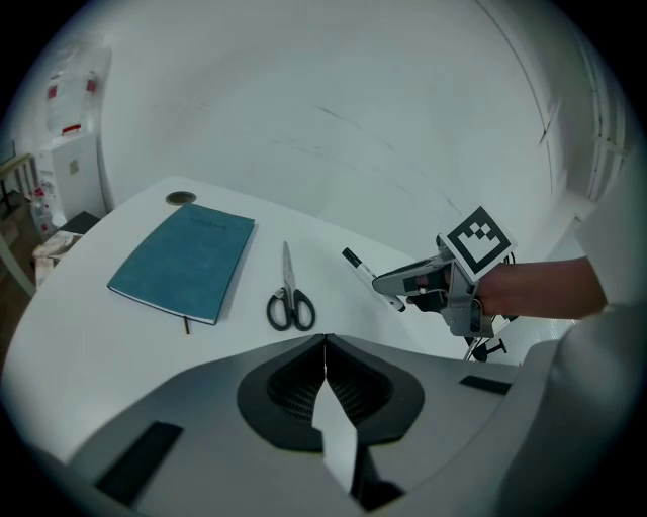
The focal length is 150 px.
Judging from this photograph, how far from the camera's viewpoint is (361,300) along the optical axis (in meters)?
0.27

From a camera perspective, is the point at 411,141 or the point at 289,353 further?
the point at 411,141

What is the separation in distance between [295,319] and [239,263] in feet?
0.39

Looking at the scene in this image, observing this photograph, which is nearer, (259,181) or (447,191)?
(259,181)

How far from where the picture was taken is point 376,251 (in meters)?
0.47

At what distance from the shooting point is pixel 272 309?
18.7cm

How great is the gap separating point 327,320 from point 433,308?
167 millimetres

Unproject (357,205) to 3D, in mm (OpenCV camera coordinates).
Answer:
(149, -233, 632)

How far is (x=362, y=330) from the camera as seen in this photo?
0.735ft

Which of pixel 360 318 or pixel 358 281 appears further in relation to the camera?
pixel 358 281

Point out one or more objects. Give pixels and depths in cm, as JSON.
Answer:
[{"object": "scissors", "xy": [287, 285], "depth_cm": 22.3}]

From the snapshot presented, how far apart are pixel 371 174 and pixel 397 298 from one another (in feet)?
1.72

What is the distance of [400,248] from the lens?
0.81m

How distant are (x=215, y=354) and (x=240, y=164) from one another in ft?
2.00

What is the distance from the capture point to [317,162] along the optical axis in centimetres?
51.2

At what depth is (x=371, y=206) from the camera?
2.101 feet

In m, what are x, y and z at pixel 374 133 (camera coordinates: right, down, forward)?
(0.191, -0.465, 0.456)

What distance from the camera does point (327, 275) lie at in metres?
0.28
